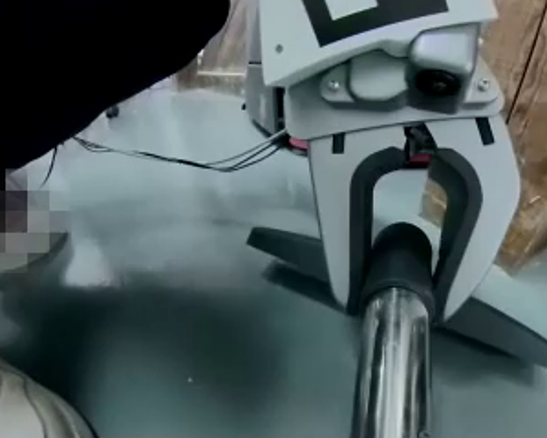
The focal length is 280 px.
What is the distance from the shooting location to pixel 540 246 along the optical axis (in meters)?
0.231

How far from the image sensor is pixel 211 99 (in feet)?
4.089

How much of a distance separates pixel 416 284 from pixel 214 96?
1.393 metres

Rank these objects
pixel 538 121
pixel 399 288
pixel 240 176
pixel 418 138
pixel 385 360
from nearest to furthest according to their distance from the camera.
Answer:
pixel 385 360 → pixel 399 288 → pixel 418 138 → pixel 538 121 → pixel 240 176

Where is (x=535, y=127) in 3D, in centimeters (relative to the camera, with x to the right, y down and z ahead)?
(21.6, -10.6, 18.4)

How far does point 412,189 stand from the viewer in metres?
0.406

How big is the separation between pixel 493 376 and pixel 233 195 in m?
0.394

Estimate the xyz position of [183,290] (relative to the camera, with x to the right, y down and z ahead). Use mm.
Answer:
(-88, 63, 275)

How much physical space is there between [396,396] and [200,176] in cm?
48.0

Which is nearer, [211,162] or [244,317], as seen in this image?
[244,317]

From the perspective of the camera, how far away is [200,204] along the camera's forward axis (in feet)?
1.385

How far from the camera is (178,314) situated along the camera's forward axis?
250mm

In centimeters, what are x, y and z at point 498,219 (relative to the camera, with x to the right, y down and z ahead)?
(10.6, -0.8, 10.8)

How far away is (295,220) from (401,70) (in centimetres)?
24.8

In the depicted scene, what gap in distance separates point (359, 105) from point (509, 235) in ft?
0.737

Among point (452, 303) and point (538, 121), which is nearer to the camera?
point (452, 303)

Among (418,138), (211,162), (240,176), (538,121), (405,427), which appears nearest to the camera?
(405,427)

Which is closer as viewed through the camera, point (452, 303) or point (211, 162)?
point (452, 303)

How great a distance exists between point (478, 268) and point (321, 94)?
0.390 ft

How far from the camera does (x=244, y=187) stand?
0.448 m

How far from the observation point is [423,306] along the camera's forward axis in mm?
107

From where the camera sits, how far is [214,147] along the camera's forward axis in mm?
648

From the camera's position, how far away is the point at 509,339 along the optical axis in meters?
0.123
